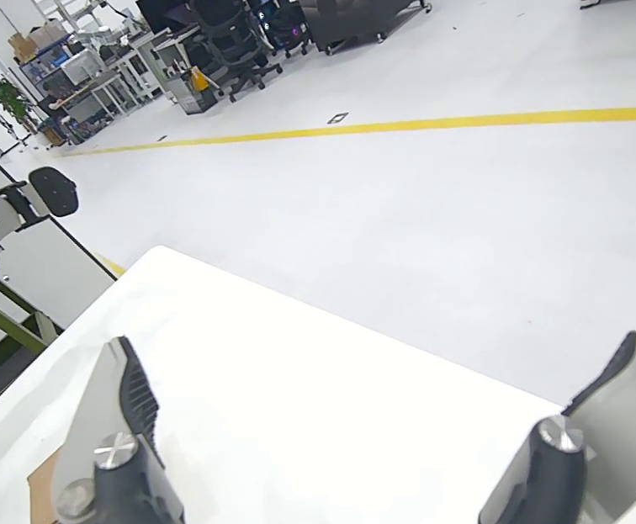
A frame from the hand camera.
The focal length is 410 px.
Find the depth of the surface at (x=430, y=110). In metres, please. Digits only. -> 2.22
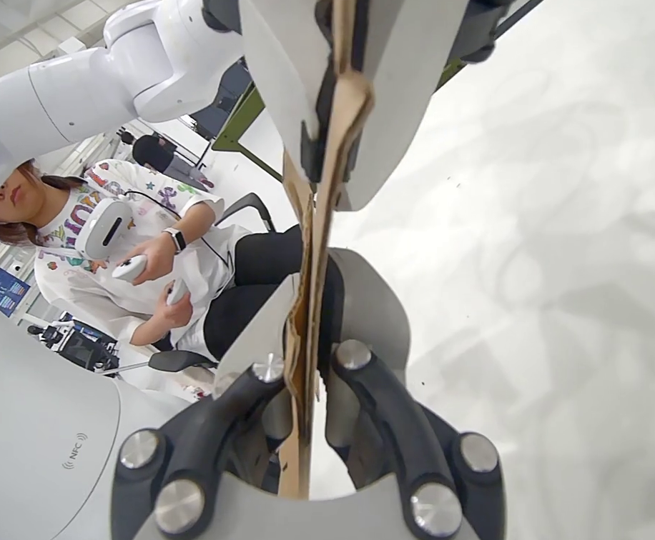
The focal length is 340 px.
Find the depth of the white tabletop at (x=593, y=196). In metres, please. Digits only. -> 0.24
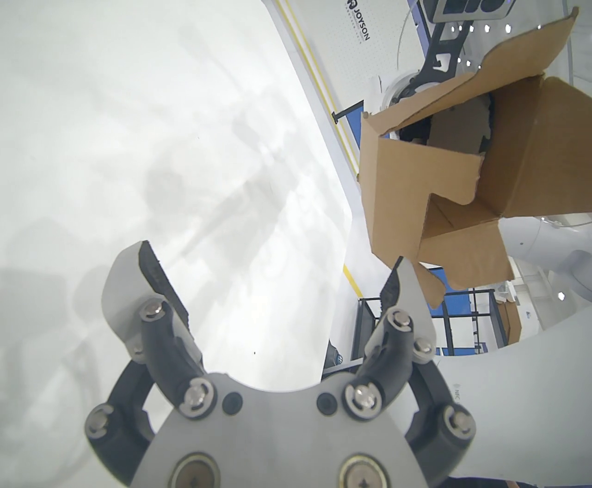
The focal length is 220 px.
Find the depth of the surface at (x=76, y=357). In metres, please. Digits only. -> 0.13
